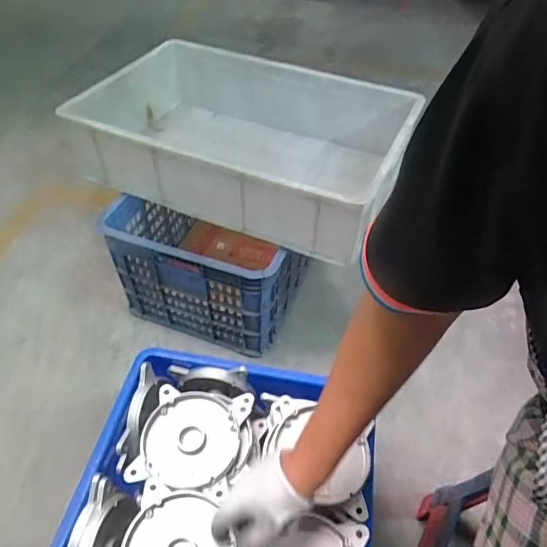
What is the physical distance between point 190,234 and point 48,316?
47.9 centimetres

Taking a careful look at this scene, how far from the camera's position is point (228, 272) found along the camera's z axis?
3.082ft

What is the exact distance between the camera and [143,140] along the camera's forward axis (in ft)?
3.028

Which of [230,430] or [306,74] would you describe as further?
[306,74]

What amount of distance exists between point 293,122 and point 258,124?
0.422ft

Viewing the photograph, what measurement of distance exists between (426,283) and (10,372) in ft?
3.652

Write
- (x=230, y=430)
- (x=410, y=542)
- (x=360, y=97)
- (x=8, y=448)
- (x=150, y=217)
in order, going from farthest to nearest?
(x=150, y=217), (x=360, y=97), (x=8, y=448), (x=410, y=542), (x=230, y=430)

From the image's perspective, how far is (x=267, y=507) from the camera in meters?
0.457

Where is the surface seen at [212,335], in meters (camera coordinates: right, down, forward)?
(-0.161, 0.164, 1.175)

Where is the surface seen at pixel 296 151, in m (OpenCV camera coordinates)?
(0.067, -0.349, 1.273)

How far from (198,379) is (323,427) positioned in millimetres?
385

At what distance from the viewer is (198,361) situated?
2.609 ft

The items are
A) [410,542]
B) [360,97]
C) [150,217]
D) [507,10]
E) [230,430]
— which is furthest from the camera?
[150,217]

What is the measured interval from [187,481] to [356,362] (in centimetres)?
33.3

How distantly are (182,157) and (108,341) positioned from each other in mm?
572

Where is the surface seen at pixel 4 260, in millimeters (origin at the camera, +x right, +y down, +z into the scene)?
(-792, -38, 1313)

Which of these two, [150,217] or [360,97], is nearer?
[360,97]

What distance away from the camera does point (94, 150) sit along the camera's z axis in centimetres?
104.4

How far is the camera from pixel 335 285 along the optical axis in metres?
1.323

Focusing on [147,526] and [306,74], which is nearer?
[147,526]

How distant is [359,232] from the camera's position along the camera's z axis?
2.776 ft

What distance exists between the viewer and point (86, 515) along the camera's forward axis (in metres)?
0.626

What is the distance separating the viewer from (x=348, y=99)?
115.2 centimetres
